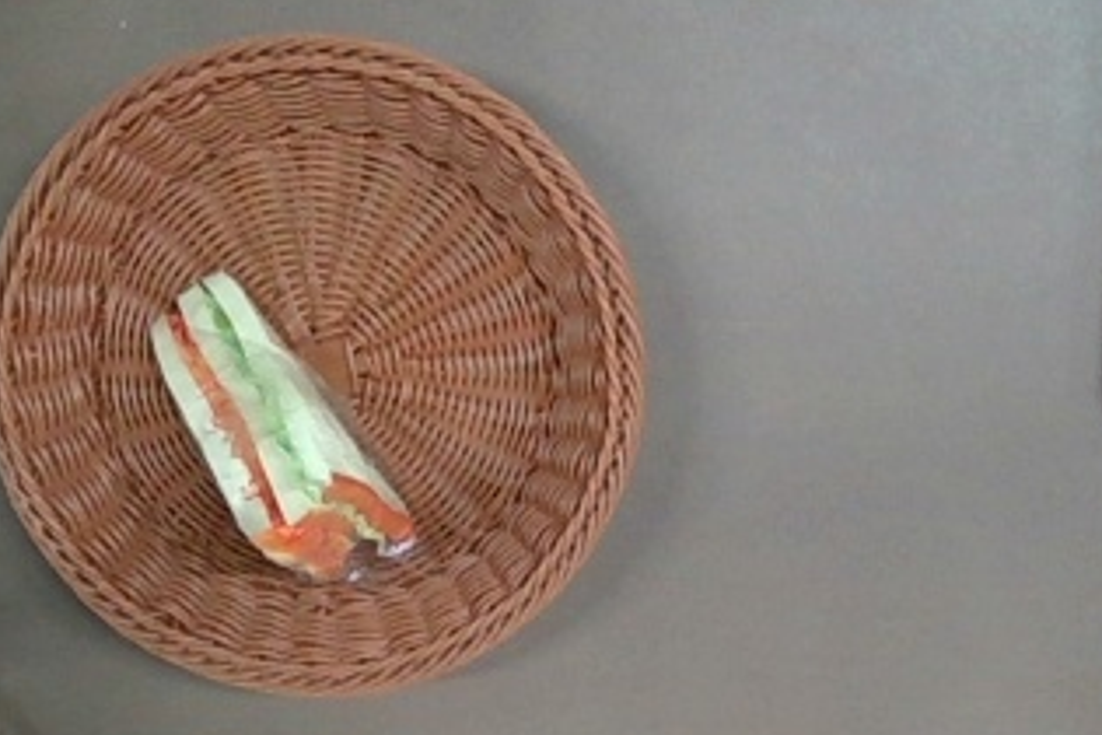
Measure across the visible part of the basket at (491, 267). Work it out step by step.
Physical span ≈ 29.0 cm
Edge pixels: (313, 36), (313, 691)
Span in the image = 691 - 36 = 655 px
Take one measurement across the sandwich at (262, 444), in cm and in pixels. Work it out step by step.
Physical span ≈ 5.7 cm
Edge pixels: (215, 478), (326, 399)
Span in the image = √((326 - 215)² + (478 - 399)²) = 136 px
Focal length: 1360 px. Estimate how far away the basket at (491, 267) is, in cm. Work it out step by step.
Depth = focal length × physical span / span in the image = 1360 × 29.0 / 655 = 60.2 cm
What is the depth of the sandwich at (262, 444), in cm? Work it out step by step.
Depth = focal length × physical span / span in the image = 1360 × 5.7 / 136 = 57.0 cm
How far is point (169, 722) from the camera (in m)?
0.69
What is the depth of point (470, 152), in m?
0.61
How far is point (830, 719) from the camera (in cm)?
69.5
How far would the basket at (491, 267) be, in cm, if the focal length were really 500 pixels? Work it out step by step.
Depth = focal length × physical span / span in the image = 500 × 29.0 / 655 = 22.1 cm
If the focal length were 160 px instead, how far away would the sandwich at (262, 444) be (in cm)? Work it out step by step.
Depth = focal length × physical span / span in the image = 160 × 5.7 / 136 = 6.7 cm
